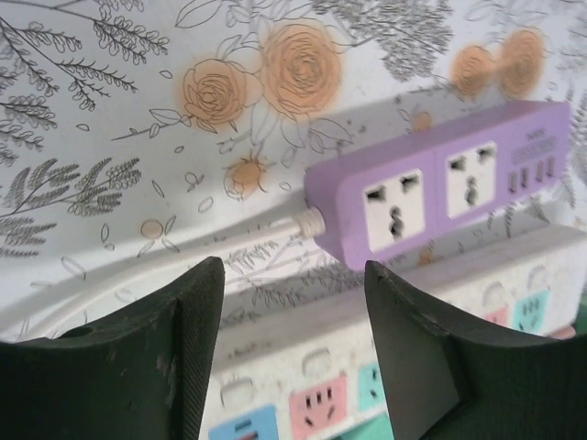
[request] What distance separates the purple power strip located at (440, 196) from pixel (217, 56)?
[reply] 12.4cm
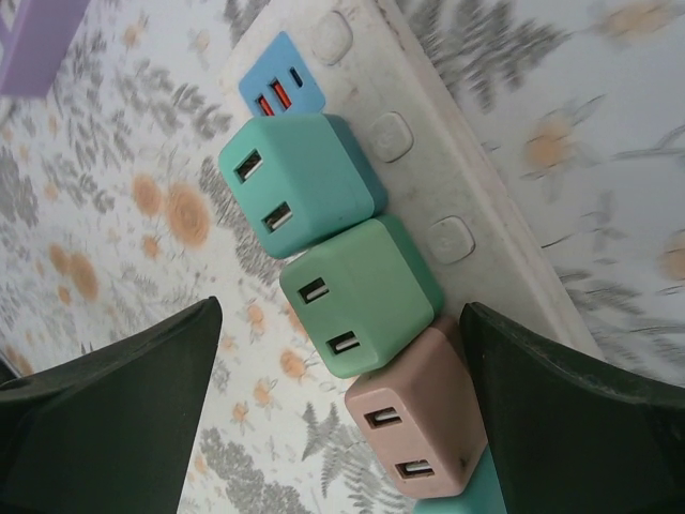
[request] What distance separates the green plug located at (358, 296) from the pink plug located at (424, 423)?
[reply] 4.2cm
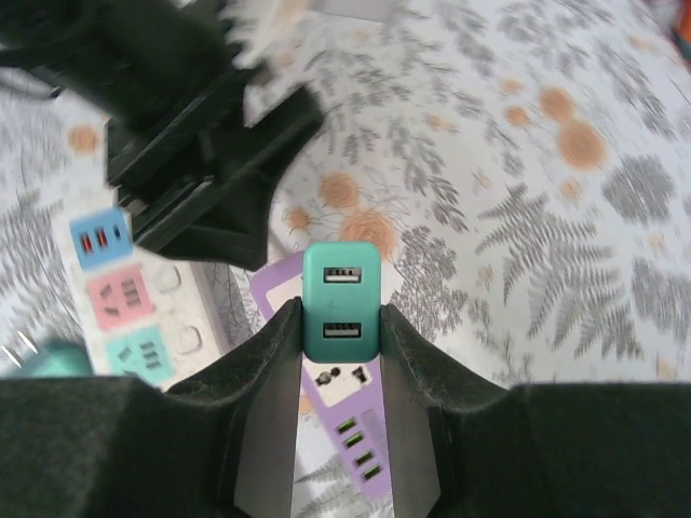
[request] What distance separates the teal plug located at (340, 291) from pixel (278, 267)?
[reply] 14.9cm
